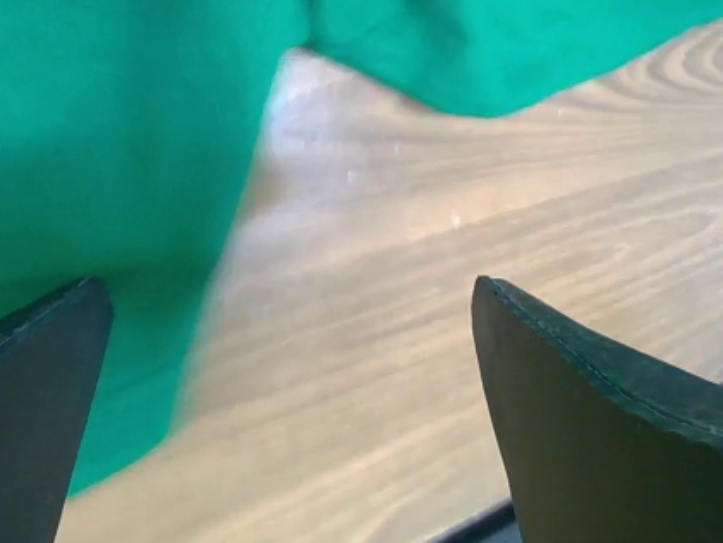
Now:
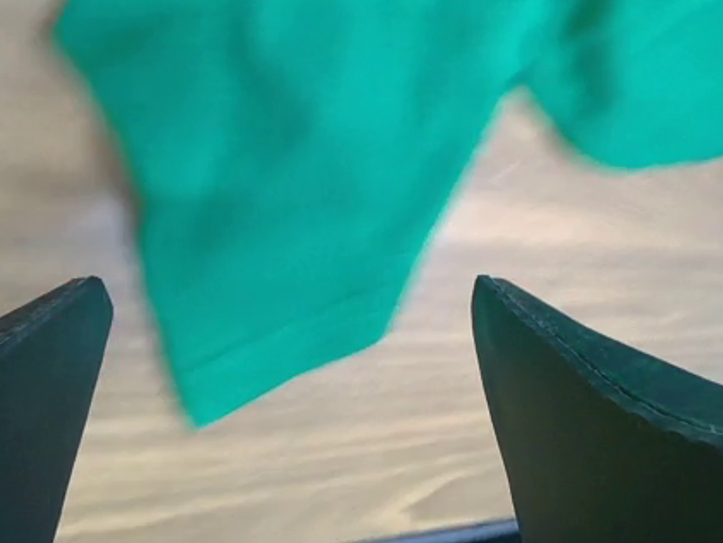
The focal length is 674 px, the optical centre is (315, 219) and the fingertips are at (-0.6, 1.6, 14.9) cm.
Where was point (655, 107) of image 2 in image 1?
[536, 24]
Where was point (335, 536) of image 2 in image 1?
out of view
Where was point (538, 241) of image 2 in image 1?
[426, 232]
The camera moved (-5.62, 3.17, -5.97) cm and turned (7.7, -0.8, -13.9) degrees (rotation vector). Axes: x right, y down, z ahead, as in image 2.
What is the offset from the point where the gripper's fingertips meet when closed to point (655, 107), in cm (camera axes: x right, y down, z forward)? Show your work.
In image 1: (536, 24)
Lens distortion: small
Corrected for the turn = (536, 24) rotated by (-7.7, 0.8, 13.9) degrees = (570, 176)
Shift in x = 570 − 655 = -85 px
Pixels from centre = 570 − 315 = 255 px
Depth = (focal length × move right − pixels from centre × move ahead) ÷ shift = (674 × (-5.62) − 255 × (-5.97)) ÷ (-85) = (-3787.88 − (-1522.35)) ÷ (-85) = -2265.53 ÷ (-85) = 26.7 cm
Right of the camera = (x − centre x) × depth ÷ focal length = (655 − 315) × 26.7 ÷ 674 = 13.5 cm
Down from the camera = (y − centre y) × depth ÷ focal length = (107 − 219) × 26.7 ÷ 674 = -4.4 cm
Offset = (right, down, depth) − fingertips = (13.5, -4.4, 26.7) − (-0.6, 1.6, 14.9) = (14.1, -6.0, 11.8) cm
Between the fingers? no
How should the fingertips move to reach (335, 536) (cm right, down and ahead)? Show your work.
In image 1: out of view, so can't triangulate
Depth ≈ 27.7 cm
Right of the camera = (x − centre x) × depth ÷ focal length = (335 − 315) × 27.7 ÷ 674 = 0.8 cm
Down from the camera = (y − centre y) × depth ÷ focal length = (536 − 219) × 27.7 ÷ 674 = 13.0 cm
Offset = (right, down, depth) − fingertips = (0.8, 13.0, 27.7) − (-0.6, 1.6, 14.9) = (1.4, 11.4, 12.8) cm
Between the fingers? no
